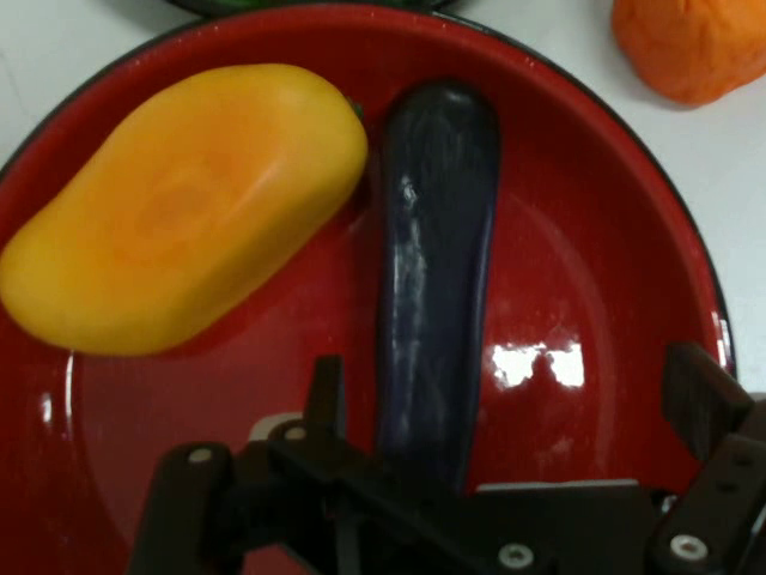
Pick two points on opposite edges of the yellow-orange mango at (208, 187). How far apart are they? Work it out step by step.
True size ≈ 11.0 cm
Opposite edges: (51, 344), (319, 77)
Size in pixels = sqrt((319 - 51)^2 + (344 - 77)^2) = 378 px
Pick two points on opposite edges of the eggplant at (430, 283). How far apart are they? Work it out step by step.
True size ≈ 3.2 cm
Opposite edges: (382, 283), (485, 285)
Size in pixels = sqrt((485 - 382)^2 + (285 - 283)^2) = 103 px
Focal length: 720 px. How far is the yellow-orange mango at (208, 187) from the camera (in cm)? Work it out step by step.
Distance from the camera = focal length * true size / size in pixels = 720 * 11.0 / 378 = 21.0 cm
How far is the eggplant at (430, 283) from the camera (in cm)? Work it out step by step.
Distance from the camera = focal length * true size / size in pixels = 720 * 3.2 / 103 = 22.4 cm
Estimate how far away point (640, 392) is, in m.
0.235
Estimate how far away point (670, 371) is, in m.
0.177
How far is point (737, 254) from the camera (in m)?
0.245
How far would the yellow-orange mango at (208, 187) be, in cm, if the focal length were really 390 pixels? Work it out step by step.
Distance from the camera = focal length * true size / size in pixels = 390 * 11.0 / 378 = 11.3 cm
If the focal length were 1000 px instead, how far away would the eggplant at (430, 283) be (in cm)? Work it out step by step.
Distance from the camera = focal length * true size / size in pixels = 1000 * 3.2 / 103 = 31.1 cm
